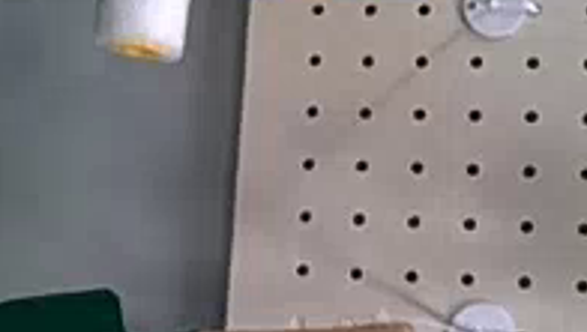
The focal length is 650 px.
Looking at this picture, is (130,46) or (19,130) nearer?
(130,46)

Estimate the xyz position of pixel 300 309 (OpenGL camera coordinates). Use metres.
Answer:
(0.004, -0.077, -0.341)

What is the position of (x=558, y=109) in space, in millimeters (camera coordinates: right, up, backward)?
(138, 29, -342)

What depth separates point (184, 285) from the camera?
1.259ft

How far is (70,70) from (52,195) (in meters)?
0.081

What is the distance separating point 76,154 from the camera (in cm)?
41.0

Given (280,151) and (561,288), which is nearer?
(561,288)

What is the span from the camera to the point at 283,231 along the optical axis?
0.351 m

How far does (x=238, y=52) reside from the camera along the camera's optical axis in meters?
0.405

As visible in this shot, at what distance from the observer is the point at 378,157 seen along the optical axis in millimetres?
351

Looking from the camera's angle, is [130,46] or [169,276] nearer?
[130,46]

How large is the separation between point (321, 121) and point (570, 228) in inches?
5.59

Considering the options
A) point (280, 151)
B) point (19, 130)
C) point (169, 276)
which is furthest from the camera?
point (19, 130)

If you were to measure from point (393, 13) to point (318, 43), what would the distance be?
4.4 cm

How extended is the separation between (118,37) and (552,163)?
0.224m

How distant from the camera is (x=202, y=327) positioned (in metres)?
0.377

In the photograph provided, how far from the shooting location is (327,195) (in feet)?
1.153

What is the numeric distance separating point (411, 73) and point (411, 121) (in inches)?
1.04

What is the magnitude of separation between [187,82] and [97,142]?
0.068 meters

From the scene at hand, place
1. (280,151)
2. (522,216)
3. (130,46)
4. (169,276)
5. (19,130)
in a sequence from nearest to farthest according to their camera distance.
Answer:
1. (130,46)
2. (522,216)
3. (280,151)
4. (169,276)
5. (19,130)

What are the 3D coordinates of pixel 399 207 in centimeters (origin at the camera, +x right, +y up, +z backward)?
(5.6, -2.3, -34.4)

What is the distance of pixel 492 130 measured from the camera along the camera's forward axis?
0.345 metres

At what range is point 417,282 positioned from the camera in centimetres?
33.5
